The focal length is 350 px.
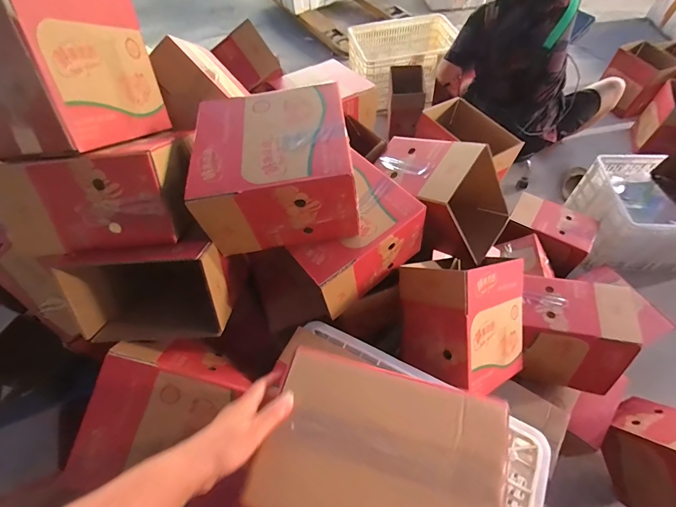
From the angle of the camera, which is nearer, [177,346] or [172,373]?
[172,373]

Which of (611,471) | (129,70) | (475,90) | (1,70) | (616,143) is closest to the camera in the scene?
(1,70)

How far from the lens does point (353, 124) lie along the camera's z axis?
116.3 cm

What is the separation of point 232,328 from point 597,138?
6.827ft

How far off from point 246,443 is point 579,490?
1.138m

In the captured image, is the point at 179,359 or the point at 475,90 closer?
the point at 179,359

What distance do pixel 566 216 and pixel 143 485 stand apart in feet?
4.679

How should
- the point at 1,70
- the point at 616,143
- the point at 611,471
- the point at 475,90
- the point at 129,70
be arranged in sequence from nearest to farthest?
the point at 1,70, the point at 129,70, the point at 611,471, the point at 475,90, the point at 616,143

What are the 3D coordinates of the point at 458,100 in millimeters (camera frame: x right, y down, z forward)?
(393, -496, 1125)

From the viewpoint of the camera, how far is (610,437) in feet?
3.227

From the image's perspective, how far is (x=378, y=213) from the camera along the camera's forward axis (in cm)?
71.9

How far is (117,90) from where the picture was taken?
0.633 metres

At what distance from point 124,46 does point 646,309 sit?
157.4cm

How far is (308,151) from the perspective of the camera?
1.934 ft

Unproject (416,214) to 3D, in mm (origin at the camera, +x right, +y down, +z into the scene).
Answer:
(161, -80, 709)

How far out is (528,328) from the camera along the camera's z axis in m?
0.859

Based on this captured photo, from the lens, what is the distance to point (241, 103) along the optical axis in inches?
26.76

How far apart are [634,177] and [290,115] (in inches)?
59.00

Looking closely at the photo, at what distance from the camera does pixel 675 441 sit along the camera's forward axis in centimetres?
83.2

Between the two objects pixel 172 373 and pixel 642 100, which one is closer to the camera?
pixel 172 373

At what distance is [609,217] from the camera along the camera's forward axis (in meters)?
1.288

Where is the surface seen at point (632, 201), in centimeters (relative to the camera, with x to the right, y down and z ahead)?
(111.7, -19.7, 131.0)

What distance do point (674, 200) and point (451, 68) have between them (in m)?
1.017
